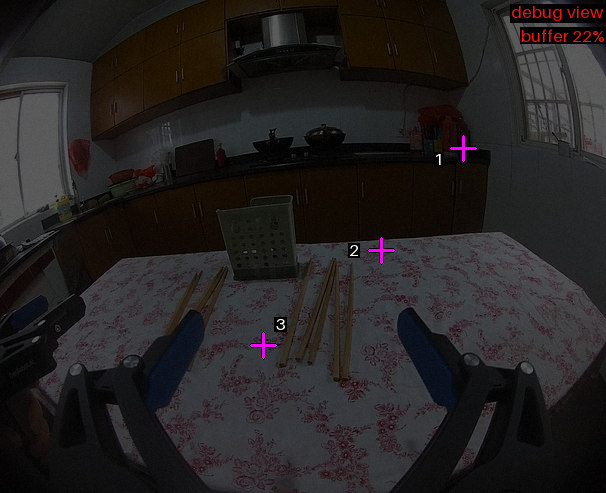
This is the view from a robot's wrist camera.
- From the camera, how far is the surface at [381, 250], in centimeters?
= 50.8
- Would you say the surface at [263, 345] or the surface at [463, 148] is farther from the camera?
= surface at [463, 148]
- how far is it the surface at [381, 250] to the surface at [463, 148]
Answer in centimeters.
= 178.1
